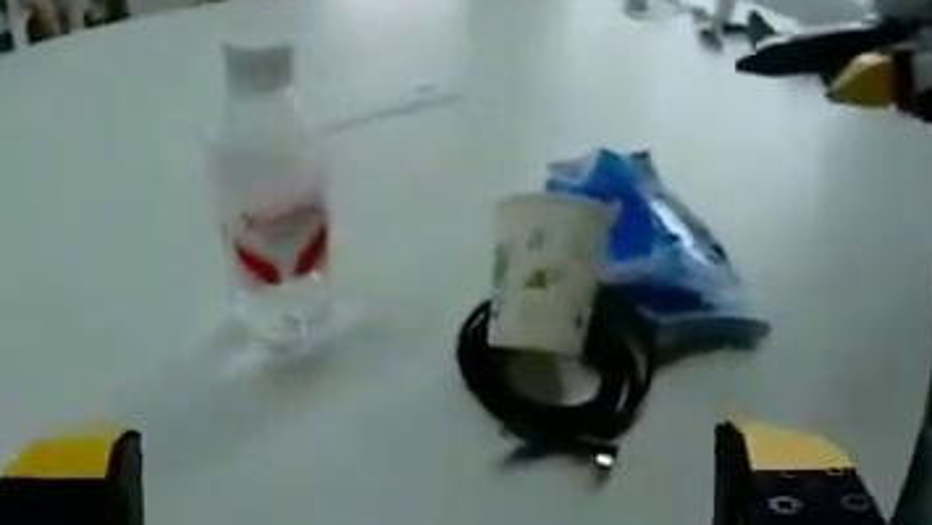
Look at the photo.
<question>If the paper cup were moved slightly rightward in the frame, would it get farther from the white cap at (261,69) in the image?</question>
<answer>Yes</answer>
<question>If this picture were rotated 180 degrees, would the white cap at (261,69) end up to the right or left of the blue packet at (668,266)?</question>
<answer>Right</answer>
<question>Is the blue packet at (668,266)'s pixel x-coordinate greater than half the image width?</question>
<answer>Yes</answer>
